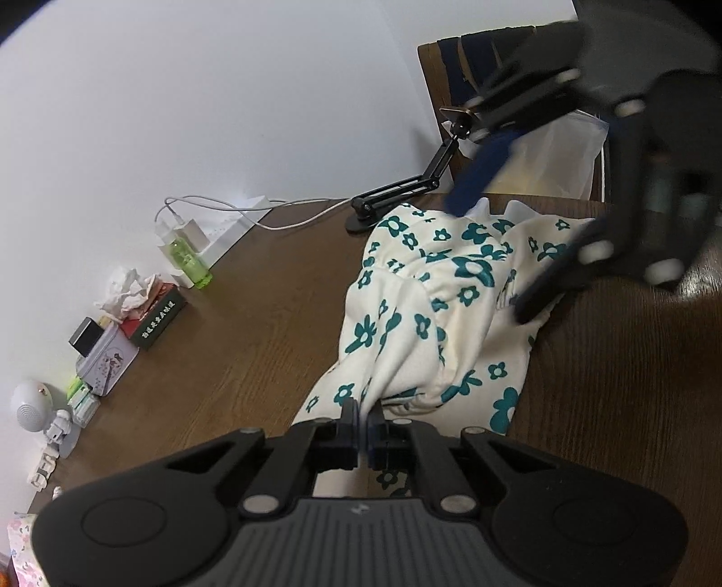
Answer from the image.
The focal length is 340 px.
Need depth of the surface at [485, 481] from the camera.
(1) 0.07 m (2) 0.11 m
(1)
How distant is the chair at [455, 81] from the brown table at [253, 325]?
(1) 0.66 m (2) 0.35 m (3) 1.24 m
(1)
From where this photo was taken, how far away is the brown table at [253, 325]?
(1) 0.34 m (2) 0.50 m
(1)
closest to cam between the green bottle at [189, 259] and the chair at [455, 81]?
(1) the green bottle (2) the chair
(1)
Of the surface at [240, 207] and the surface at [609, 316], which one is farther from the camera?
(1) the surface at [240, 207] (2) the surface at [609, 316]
(1)
